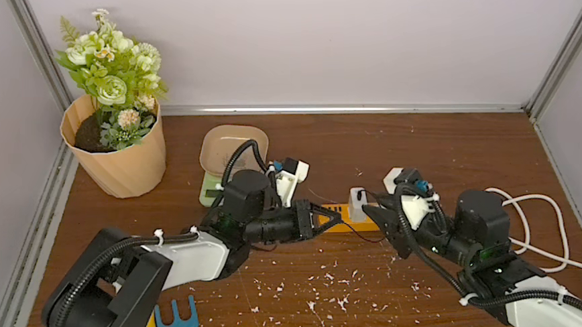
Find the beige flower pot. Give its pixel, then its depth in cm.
(122, 147), 92.1 cm
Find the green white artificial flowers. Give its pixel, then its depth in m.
(121, 78), 0.920 m
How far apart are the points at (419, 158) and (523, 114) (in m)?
0.331
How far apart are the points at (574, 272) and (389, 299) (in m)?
0.371
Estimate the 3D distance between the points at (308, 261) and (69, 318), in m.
0.550
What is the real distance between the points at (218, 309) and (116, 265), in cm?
39.1
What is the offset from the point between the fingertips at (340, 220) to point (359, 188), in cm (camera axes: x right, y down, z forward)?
5.0, -4.9, 9.6
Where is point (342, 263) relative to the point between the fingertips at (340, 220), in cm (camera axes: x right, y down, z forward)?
1.6, 10.0, 9.9
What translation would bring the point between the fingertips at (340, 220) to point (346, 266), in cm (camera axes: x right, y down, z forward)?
2.4, 10.5, 9.8
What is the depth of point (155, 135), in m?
0.952
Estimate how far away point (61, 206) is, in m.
1.086
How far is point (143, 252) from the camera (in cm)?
55.0
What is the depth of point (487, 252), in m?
0.655
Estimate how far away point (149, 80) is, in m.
0.943
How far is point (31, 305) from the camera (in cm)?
92.9
